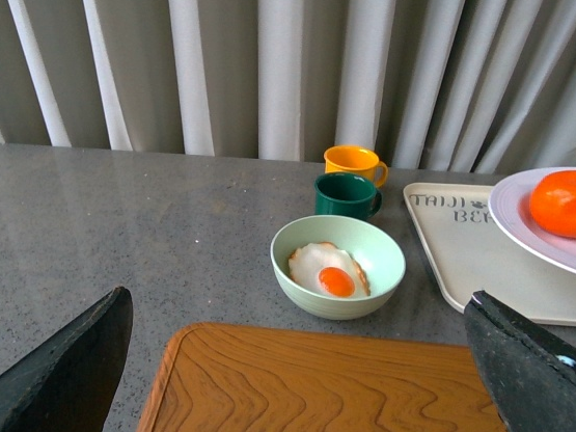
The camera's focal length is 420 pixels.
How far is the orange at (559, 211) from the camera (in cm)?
45.3
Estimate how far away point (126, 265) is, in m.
0.467
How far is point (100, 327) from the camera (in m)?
0.082
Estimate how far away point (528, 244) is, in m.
0.413
